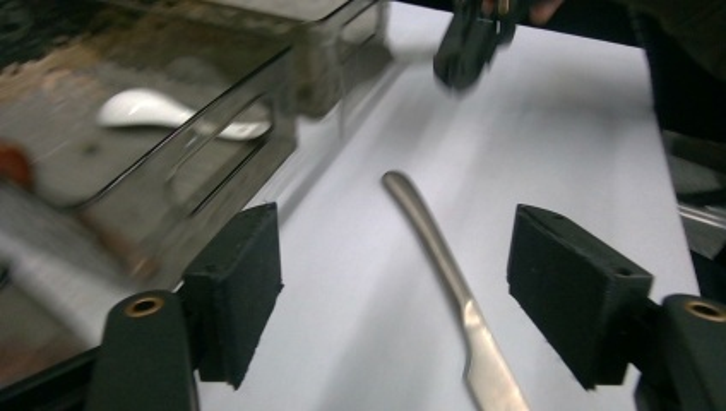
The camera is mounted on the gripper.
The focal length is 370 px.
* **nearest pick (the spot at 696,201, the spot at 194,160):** the spot at 194,160
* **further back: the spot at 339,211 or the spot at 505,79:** the spot at 505,79
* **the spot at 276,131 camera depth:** 0.241 metres
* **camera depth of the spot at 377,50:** 0.365 metres
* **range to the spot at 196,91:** 0.308 metres
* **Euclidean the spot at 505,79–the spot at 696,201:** 1.228 metres
